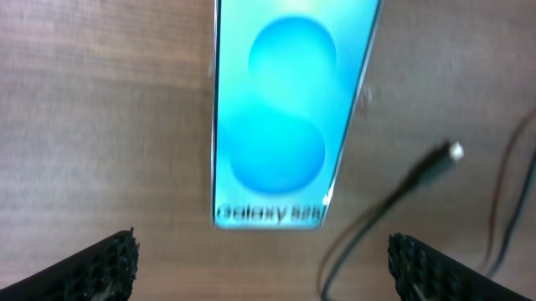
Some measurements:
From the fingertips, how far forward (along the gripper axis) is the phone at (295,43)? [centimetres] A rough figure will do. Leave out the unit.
6
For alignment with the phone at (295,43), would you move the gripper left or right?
right
